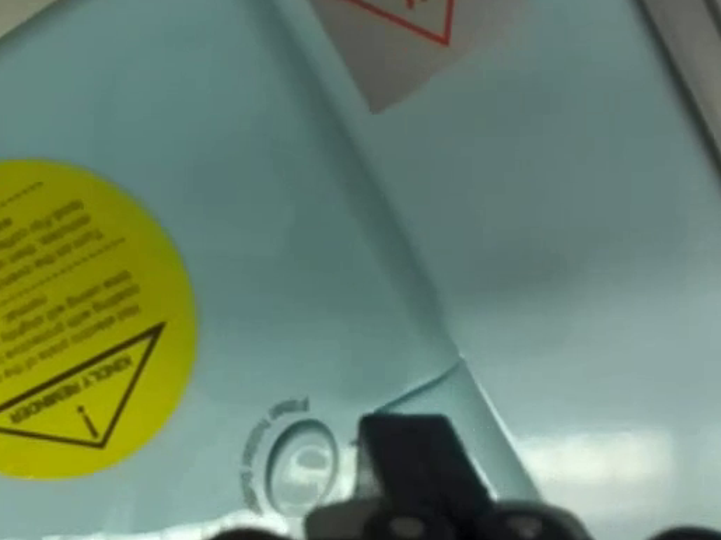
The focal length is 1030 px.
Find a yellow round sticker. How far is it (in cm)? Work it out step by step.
Pixel: (35, 281)
Opposite edges: (35, 160), (35, 477)
Size in pixels = 477 − 160 = 317 px
Physical size ≈ 6.4 cm
Distance = focal length × physical size / size in pixels = 1030 × 6.4 / 317 = 20.8 cm
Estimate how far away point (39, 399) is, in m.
0.206
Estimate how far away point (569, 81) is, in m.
0.187
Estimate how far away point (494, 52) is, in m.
0.186
